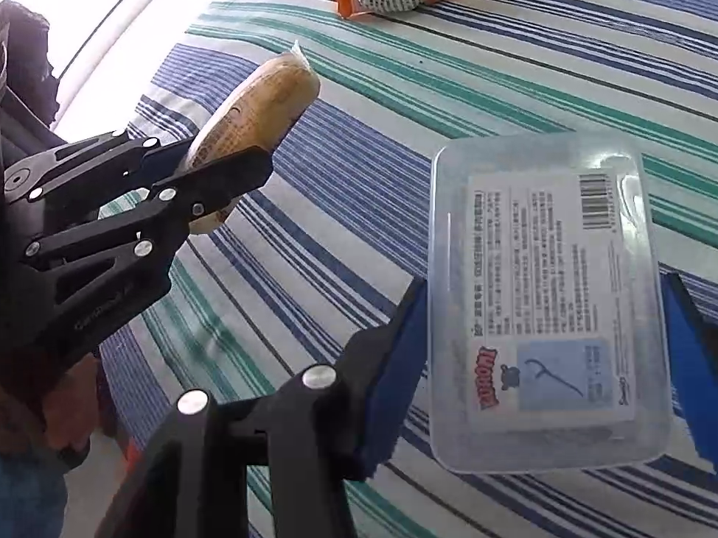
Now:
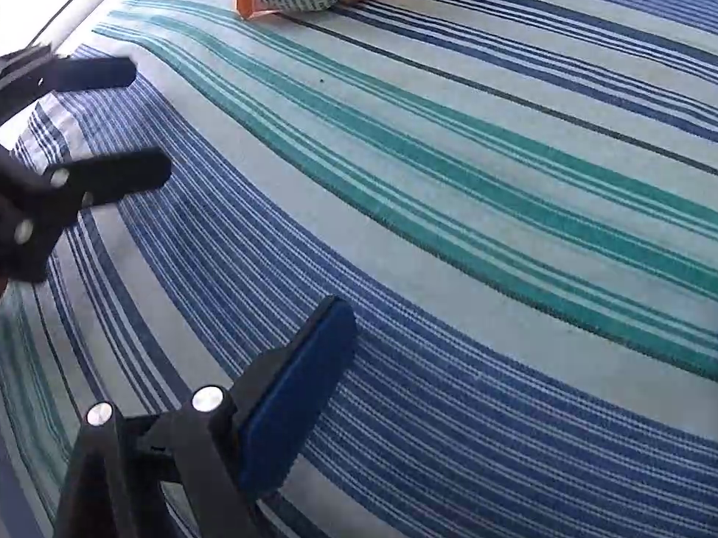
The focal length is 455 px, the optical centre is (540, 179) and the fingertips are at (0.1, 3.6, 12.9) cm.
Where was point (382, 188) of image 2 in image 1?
[477, 129]
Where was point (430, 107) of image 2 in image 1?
[500, 77]
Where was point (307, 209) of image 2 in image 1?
[429, 147]
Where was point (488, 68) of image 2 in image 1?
[535, 48]
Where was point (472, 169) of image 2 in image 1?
[532, 114]
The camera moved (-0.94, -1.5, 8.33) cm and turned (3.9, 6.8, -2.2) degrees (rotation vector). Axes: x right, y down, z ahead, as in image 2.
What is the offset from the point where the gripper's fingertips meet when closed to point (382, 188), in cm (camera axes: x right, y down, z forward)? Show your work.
Match in image 1: (477, 129)
Lens distortion: too large to triangulate
Estimated depth: about 13.7 cm
Right of the camera: about -5.0 cm
Down from the camera: about 0.3 cm
From the fingertips = (right, down, depth) - fingertips = (-5.0, 0.3, 13.7) - (0.1, 3.6, 12.9) = (-5.1, -3.3, 0.8) cm
Between the fingers? no
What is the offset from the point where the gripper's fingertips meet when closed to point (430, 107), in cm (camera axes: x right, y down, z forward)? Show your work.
Match in image 1: (500, 77)
Lens distortion: too large to triangulate
Estimated depth: about 15.5 cm
Right of the camera: about -3.9 cm
Down from the camera: about -2.5 cm
From the fingertips = (right, down, depth) - fingertips = (-3.9, -2.5, 15.5) - (0.1, 3.6, 12.9) = (-4.0, -6.1, 2.6) cm
Between the fingers? no
